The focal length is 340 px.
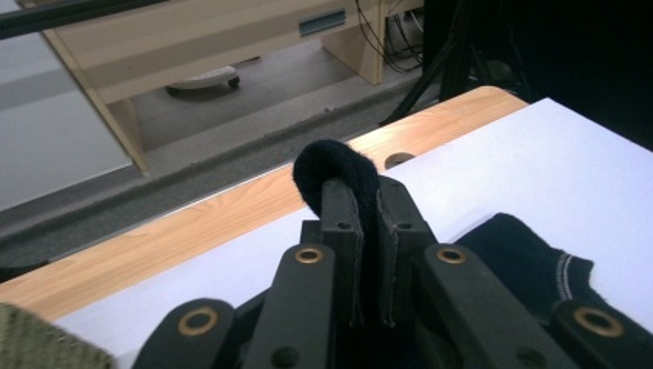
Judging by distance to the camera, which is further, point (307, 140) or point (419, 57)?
point (419, 57)

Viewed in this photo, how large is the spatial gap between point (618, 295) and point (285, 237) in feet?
1.026

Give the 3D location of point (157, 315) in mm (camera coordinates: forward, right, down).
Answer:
(316, -161, 126)

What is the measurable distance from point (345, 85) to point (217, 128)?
2.247 ft

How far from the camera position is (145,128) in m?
1.641

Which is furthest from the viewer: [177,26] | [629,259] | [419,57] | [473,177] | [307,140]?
[419,57]

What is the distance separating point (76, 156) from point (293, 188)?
1.182 meters

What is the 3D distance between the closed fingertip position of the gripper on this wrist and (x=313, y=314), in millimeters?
62

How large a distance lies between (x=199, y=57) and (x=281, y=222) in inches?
43.40

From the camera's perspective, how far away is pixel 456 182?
15.71 inches

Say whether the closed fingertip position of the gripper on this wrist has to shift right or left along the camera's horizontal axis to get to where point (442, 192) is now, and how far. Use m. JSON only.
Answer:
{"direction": "right", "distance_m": 0.125}

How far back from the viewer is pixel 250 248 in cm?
36.1

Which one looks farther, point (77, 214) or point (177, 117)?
point (177, 117)

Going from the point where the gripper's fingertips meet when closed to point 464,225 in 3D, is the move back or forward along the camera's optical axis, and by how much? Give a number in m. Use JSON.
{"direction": "forward", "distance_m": 0.243}

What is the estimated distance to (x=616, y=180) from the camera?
1.246 feet

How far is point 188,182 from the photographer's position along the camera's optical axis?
1348mm

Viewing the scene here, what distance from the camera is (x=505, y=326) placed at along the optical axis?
50mm

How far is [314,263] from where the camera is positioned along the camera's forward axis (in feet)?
0.224

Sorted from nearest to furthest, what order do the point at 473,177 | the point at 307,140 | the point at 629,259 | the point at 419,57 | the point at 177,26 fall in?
the point at 629,259
the point at 473,177
the point at 177,26
the point at 307,140
the point at 419,57

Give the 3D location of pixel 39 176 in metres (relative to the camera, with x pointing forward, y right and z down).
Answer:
(1.203, -1.046, -0.030)

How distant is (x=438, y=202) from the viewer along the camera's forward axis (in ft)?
1.250

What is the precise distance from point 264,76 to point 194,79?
0.380 m

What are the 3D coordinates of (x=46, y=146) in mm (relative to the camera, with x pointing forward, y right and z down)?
(1157, -979, -131)

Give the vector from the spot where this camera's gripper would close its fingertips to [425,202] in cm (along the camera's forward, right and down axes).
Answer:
(26.9, 10.3, 1.3)

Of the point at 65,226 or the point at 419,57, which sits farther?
the point at 419,57

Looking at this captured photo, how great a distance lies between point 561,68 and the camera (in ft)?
3.395

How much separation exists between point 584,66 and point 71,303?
4.300 ft
